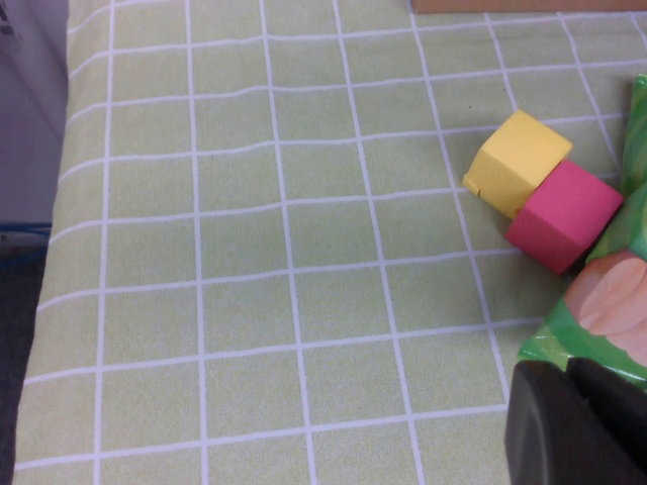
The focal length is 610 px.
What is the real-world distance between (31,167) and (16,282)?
14.71 inches

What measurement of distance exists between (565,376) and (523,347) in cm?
21.1

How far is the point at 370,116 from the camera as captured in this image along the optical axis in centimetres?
37.8

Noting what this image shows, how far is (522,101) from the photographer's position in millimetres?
386

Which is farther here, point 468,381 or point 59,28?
point 59,28

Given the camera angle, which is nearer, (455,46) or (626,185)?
(626,185)

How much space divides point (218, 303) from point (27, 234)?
1029 millimetres

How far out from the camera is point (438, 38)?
408 millimetres

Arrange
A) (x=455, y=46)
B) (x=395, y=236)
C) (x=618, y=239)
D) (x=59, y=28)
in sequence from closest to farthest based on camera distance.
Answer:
(x=618, y=239) → (x=395, y=236) → (x=455, y=46) → (x=59, y=28)

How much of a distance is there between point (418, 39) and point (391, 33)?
0.059 feet

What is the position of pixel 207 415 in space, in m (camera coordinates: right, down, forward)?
(-0.054, 0.080, 0.297)

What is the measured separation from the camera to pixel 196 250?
33.5 centimetres

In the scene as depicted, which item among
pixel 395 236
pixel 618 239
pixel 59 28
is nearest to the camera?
pixel 618 239

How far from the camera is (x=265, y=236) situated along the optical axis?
1.111 feet

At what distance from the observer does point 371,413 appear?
0.981 ft

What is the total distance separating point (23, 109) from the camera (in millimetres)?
840

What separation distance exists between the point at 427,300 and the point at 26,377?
20.9 centimetres

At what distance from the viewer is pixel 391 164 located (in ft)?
1.189

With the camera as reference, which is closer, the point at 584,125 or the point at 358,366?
the point at 358,366

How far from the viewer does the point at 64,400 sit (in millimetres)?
299

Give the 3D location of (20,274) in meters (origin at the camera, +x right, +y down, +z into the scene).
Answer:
(-0.616, 0.048, 1.269)

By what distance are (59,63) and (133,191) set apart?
45.1 centimetres

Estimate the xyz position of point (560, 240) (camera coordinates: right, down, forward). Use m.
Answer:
(0.121, -0.005, 0.308)
